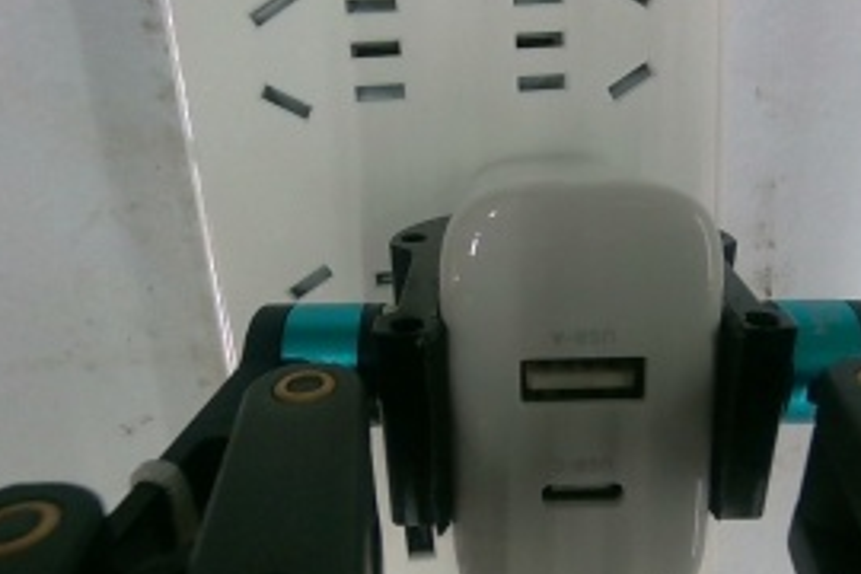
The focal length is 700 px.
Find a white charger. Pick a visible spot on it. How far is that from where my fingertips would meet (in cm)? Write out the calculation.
Where the fingertips would meet: pixel (554, 355), depth ~ 11.2 cm
White charger: pixel (578, 397), depth ~ 7.6 cm
Ahead = object depth - fingertip depth = 7.6 - 11.2 = -3.6 cm
Right of the fingertips ~ 0.0 cm
Down from the fingertips ~ 0.2 cm
Total distance = sqrt(ahead**2 + right**2 + down**2) = sqrt((-3.6)**2 + 0.0**2 + 0.2**2) = 3.6 cm
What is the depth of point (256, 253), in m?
0.11
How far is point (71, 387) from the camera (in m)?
0.14
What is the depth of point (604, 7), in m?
0.11
